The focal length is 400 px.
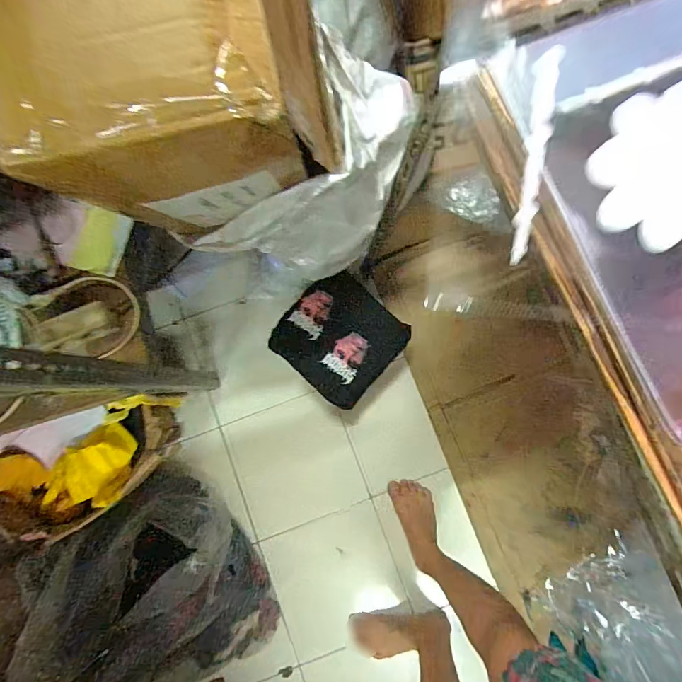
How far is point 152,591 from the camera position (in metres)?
0.91

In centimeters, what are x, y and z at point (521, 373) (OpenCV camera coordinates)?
(45.1, 8.2, 101.0)

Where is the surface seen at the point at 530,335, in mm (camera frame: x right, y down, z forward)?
(467, -13, 995)

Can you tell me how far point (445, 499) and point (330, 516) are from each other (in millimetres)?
336

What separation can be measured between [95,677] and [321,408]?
2.416 feet

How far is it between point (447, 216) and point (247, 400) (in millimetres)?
687

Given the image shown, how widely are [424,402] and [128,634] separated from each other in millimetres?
858

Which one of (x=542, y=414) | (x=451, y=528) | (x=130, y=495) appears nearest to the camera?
(x=130, y=495)

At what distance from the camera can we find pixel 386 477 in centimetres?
106.4

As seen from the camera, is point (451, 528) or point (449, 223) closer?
point (449, 223)

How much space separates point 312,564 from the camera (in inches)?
41.15

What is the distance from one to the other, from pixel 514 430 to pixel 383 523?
1.338ft

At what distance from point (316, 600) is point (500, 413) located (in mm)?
666

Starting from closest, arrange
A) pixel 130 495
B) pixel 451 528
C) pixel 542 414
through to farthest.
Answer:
pixel 130 495, pixel 542 414, pixel 451 528

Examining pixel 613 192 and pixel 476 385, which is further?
pixel 476 385

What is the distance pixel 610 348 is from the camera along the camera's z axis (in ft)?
1.20

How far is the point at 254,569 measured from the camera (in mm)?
985

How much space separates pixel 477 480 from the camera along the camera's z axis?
1.04 meters

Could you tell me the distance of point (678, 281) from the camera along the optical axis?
1.597ft

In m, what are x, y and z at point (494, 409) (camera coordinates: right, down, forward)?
(0.391, 0.174, 1.032)

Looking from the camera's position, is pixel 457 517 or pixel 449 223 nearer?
pixel 449 223

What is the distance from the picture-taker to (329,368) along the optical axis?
0.88m

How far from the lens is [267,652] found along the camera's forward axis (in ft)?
3.25
